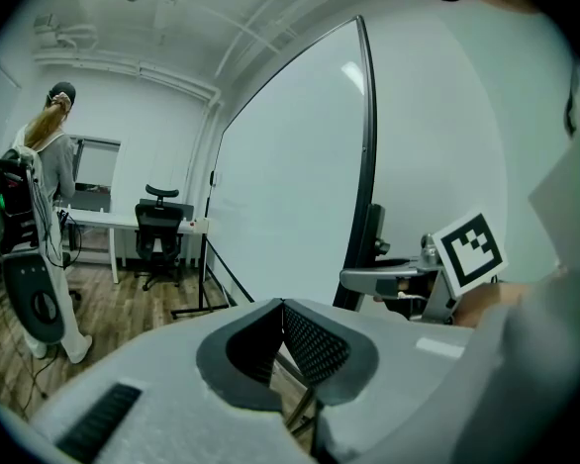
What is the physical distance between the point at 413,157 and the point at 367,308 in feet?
2.323

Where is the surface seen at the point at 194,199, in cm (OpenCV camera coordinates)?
(-156.6, -53.4, 215.4)

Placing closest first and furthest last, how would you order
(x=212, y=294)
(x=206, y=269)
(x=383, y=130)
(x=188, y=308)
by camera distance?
(x=383, y=130) < (x=188, y=308) < (x=212, y=294) < (x=206, y=269)

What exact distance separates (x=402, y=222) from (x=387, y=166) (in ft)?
0.866

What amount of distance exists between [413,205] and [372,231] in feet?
1.723

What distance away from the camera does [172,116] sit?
5.311 ft

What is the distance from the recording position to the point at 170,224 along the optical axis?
137.9 cm

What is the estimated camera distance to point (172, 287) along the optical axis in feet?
4.933

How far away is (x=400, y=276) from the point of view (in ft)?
0.471

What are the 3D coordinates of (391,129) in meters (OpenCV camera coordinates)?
(0.502, -0.498, 0.565)

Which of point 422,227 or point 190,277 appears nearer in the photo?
point 422,227

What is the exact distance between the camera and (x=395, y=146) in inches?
22.10

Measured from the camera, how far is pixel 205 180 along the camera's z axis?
2236mm

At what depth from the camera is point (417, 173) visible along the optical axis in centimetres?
50.5

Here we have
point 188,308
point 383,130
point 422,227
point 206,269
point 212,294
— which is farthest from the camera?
point 206,269

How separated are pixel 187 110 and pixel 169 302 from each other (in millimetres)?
2904

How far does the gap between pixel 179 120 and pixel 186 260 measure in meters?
2.357

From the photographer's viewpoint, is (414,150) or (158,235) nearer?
(414,150)

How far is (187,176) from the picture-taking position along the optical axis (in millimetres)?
2014

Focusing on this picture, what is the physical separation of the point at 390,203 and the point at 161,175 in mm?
2751

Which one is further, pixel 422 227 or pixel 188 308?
pixel 188 308

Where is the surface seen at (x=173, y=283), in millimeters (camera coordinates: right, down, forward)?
(-1507, 686, 1588)

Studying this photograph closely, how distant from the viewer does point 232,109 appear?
7.466 ft
